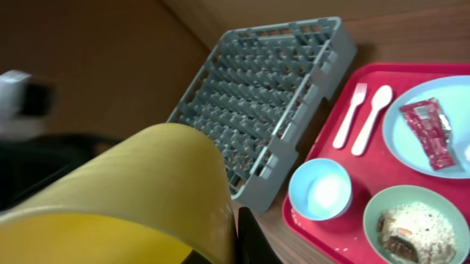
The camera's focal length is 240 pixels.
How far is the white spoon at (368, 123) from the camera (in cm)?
49.9
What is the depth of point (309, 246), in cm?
45.0
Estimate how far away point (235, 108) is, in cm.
75.4
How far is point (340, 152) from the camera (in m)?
0.49
